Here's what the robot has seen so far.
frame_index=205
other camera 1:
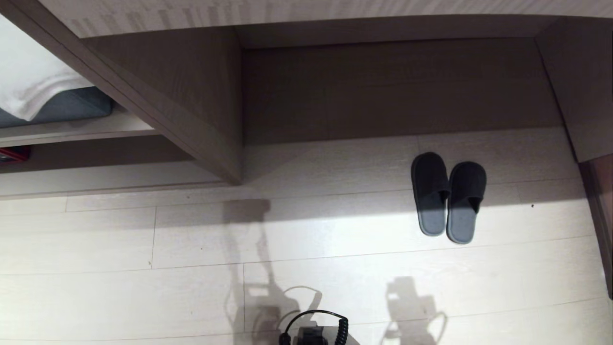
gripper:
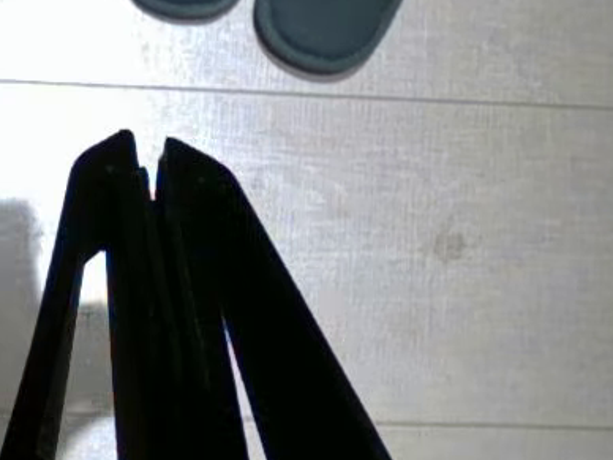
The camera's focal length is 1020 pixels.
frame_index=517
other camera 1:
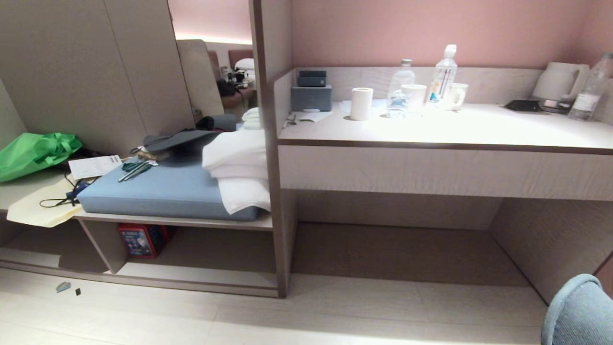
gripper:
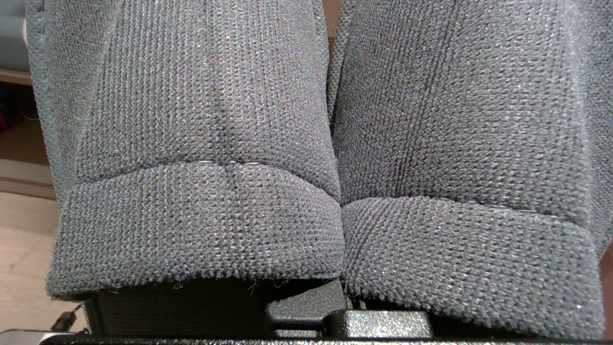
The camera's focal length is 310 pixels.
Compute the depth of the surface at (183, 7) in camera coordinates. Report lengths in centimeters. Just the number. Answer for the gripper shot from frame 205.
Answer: 60.6
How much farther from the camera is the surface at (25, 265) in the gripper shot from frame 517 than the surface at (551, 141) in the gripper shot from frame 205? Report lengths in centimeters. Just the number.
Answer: 14.1
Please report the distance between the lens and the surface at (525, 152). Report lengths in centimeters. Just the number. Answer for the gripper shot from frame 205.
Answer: 66.7
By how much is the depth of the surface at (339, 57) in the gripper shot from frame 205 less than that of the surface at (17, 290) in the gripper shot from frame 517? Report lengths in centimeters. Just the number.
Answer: 13.4
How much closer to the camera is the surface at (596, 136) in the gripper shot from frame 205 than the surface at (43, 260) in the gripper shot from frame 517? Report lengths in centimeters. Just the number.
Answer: 14.8
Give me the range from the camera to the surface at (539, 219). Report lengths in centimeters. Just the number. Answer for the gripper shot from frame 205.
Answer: 66.9
